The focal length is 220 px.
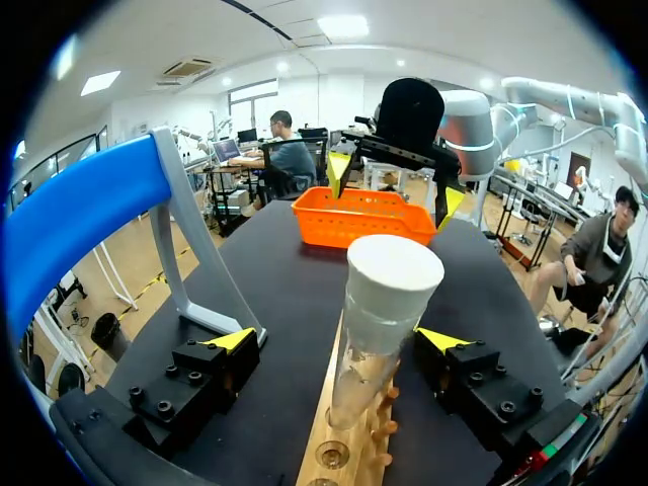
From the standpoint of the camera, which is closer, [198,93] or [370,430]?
[370,430]

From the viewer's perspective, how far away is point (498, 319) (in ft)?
0.899

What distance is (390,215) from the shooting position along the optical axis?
0.521 metres

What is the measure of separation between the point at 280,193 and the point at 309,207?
38.78 inches

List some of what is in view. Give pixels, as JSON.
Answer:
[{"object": "tube", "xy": [377, 334]}]

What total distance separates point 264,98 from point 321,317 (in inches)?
243.07

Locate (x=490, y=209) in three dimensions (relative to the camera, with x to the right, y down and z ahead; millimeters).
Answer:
(2775, -789, 3043)

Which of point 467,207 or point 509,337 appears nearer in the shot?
point 509,337

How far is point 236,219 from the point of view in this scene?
7.613 ft

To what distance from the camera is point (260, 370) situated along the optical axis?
0.224 meters

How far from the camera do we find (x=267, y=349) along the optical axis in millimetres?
250

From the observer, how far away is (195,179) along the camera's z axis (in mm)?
3669

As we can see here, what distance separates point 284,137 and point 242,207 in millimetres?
1100

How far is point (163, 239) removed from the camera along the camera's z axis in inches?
7.82

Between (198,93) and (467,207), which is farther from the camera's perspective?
(198,93)

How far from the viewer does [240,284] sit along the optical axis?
355 mm

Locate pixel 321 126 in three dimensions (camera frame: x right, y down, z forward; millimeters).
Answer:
(-323, -3104, 4582)

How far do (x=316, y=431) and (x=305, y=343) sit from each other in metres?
0.122
